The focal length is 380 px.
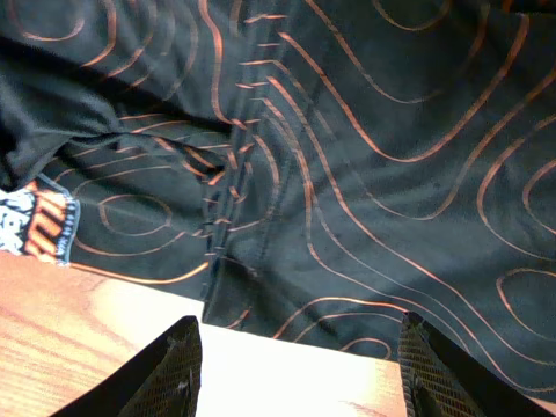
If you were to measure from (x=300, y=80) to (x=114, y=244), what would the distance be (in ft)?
0.438

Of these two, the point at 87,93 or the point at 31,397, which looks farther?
the point at 31,397

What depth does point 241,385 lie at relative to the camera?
0.225m

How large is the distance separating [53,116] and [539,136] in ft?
0.680

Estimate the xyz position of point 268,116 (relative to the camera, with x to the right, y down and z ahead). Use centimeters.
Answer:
(-0.4, -4.2, 17.2)

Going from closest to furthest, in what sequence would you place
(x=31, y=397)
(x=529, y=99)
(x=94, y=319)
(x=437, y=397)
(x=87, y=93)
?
(x=437, y=397) → (x=529, y=99) → (x=87, y=93) → (x=94, y=319) → (x=31, y=397)

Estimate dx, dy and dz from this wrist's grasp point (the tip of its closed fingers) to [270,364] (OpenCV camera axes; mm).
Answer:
(-9, 55, 122)

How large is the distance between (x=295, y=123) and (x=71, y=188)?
0.121 metres

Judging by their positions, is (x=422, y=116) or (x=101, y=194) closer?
(x=422, y=116)

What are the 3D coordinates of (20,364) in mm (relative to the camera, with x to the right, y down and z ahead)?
(-167, 101, 252)

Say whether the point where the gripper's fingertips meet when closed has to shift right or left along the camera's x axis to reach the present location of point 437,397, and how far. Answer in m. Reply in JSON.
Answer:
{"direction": "right", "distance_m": 0.026}

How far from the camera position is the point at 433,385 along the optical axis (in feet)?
0.239

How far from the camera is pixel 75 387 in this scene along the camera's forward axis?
24.9cm

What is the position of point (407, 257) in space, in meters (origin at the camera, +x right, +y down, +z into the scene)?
(0.063, 0.024, 0.179)

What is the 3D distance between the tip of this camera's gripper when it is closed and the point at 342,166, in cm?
9.7

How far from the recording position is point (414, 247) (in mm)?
177

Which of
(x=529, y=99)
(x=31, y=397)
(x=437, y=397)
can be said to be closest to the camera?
(x=437, y=397)

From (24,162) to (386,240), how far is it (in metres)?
0.177

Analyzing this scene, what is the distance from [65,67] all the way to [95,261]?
102mm

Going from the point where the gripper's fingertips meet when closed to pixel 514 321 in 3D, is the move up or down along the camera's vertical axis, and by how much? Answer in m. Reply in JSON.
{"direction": "down", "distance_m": 0.020}

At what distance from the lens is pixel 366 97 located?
158 mm

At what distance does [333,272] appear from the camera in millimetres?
192

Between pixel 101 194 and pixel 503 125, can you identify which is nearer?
pixel 503 125

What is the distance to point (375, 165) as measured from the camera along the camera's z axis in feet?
0.550

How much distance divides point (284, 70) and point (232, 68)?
26 mm

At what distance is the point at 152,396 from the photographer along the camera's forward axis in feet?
0.221

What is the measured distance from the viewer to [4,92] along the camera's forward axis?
0.167m
